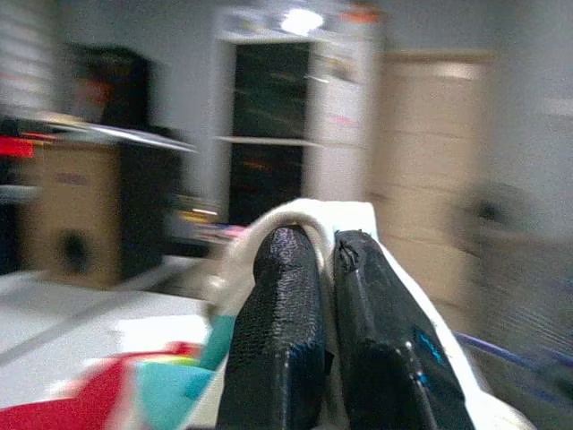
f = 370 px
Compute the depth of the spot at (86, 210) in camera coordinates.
32.1 in.
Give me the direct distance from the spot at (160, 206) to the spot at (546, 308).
38.2 in.
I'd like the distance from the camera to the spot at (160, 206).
37.4 in.
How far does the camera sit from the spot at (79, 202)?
32.1 in.
